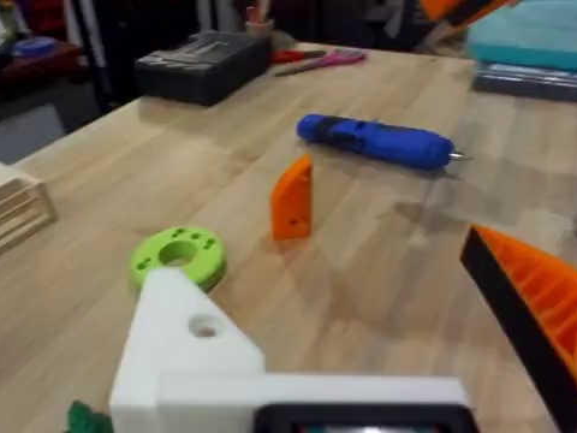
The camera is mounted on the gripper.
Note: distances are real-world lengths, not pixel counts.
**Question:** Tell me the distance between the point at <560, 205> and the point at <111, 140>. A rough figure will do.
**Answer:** ~0.60m

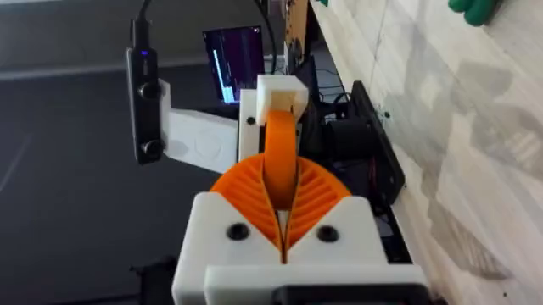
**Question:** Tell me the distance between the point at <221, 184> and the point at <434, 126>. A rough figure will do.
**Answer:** ~0.24m

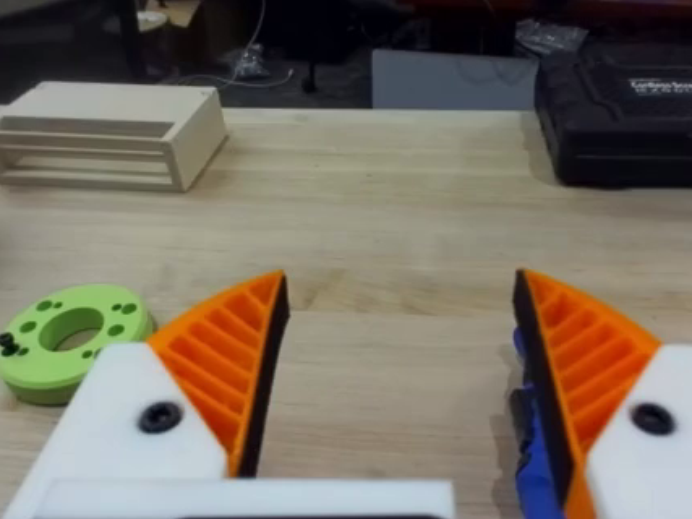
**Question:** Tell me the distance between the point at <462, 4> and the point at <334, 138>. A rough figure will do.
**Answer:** ~0.90m

